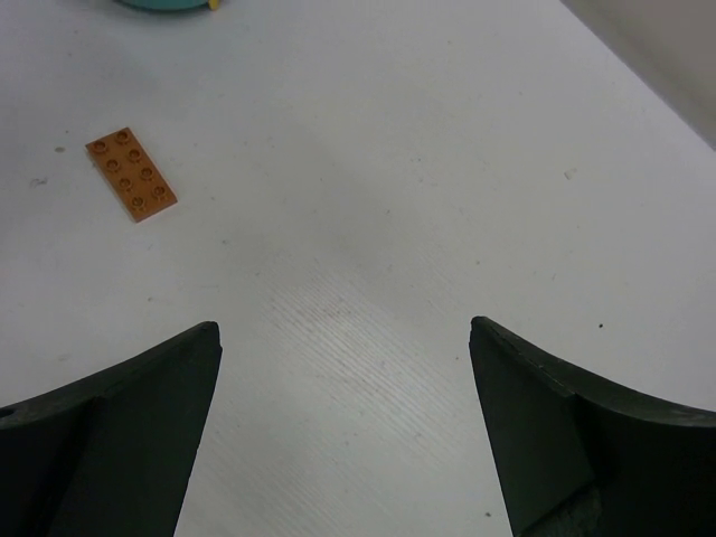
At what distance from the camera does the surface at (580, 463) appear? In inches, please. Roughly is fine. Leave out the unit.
3

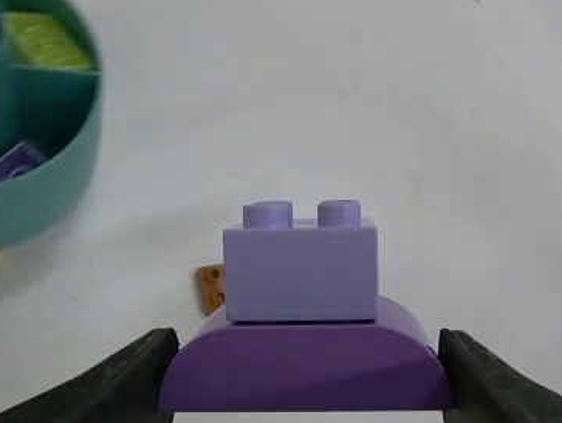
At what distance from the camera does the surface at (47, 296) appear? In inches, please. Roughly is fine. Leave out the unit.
15

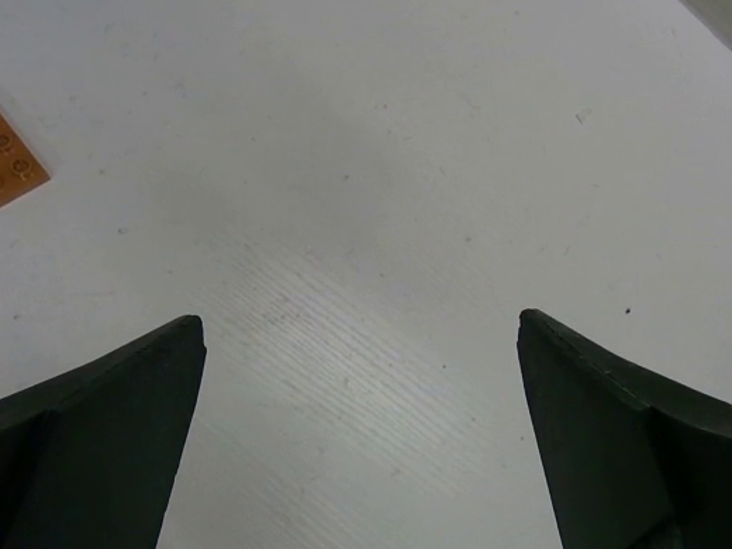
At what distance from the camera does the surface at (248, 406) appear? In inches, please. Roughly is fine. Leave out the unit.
12

